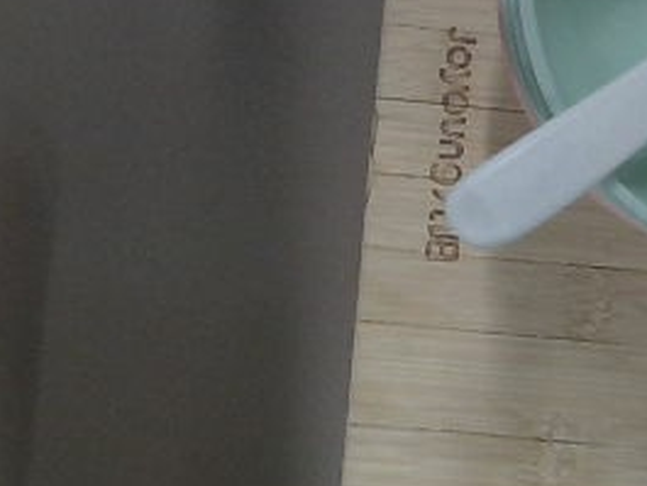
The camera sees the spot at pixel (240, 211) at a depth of 35.6 centimeters.
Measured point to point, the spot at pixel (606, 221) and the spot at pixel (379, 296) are 7.3 centimeters apart.
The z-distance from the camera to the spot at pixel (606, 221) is 33.9 centimeters.
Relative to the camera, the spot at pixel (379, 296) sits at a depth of 34.7 centimeters.
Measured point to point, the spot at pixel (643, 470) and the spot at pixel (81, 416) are 17.3 centimeters apart.
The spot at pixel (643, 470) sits 34.2 centimeters from the camera.
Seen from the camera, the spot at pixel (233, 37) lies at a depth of 35.4 centimeters.
